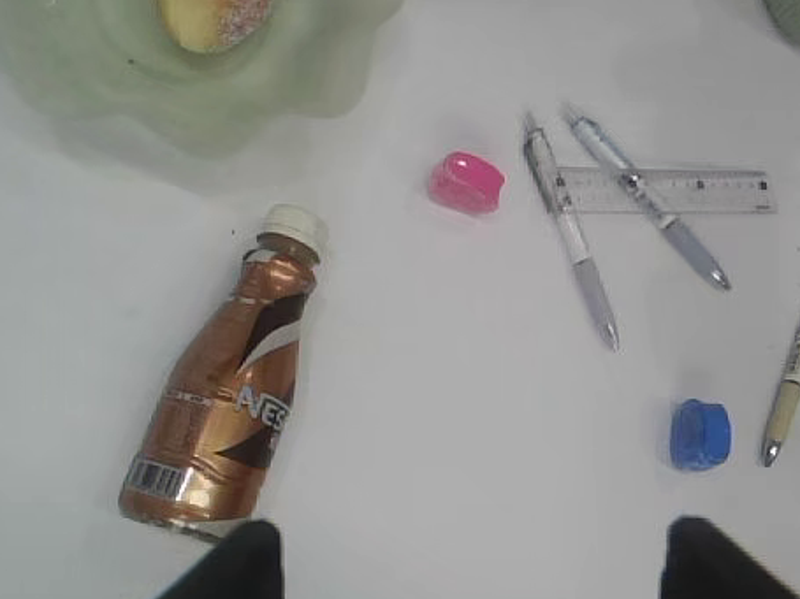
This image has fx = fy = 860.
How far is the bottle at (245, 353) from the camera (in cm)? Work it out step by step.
Physical size ≈ 15.3 cm
Edges: (177, 525), (297, 225)
Size in the image = √((297 - 177)² + (525 - 225)²) = 323 px
Distance from the camera = focal length × physical size / size in the image = 860 × 15.3 / 323 = 40.7 cm
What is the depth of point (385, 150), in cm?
49.3
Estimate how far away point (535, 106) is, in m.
0.52
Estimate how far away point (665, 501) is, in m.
0.50
